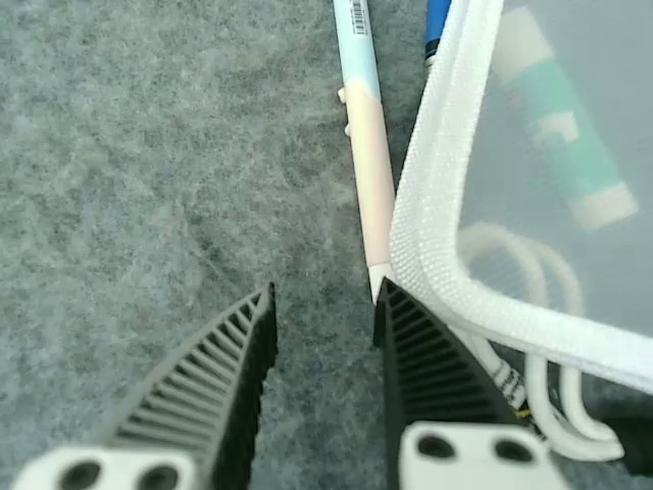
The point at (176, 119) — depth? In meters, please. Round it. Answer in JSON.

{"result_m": 0.17}

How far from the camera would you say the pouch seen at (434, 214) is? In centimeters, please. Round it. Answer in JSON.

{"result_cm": 14}

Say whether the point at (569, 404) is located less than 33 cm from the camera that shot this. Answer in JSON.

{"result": true}

